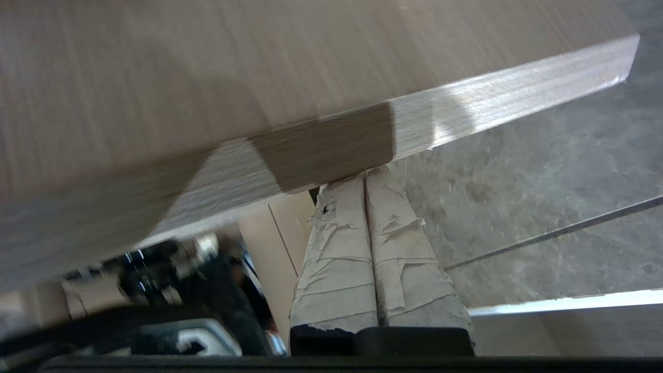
What's the z-distance of the surface at (542,119) from the camera?
A. 28.8 cm
B. 9.9 cm
C. 14.1 cm
D. 20.2 cm

A

